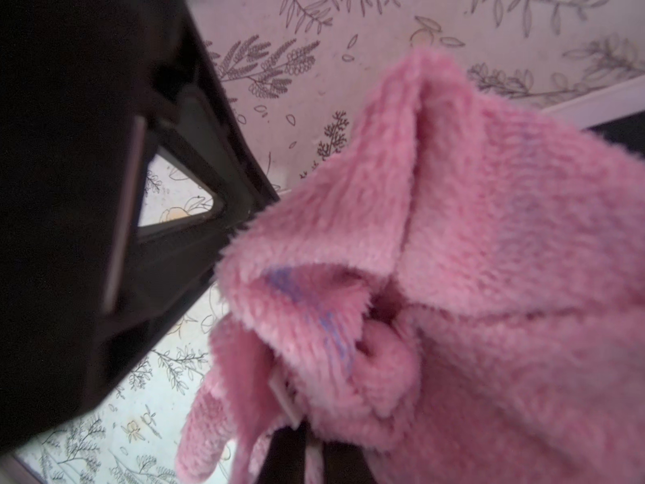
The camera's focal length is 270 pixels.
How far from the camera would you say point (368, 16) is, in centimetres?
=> 11.0 centimetres
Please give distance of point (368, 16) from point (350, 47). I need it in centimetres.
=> 1.2 centimetres
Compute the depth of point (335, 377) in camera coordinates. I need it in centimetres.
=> 6.5 centimetres
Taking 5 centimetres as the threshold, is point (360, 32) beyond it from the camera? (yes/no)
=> yes
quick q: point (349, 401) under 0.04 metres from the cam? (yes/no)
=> no
